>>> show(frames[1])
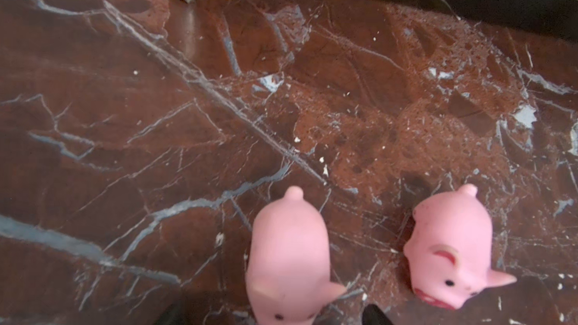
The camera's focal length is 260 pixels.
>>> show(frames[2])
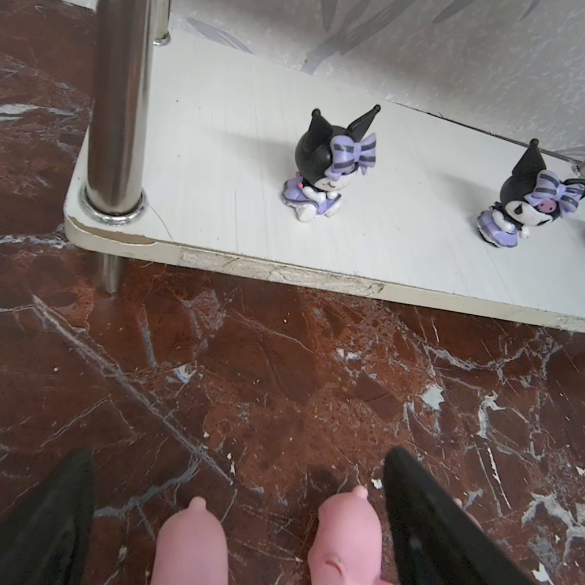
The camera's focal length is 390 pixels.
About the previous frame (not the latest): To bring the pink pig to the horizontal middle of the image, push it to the left.
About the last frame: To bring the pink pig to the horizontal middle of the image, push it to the right.
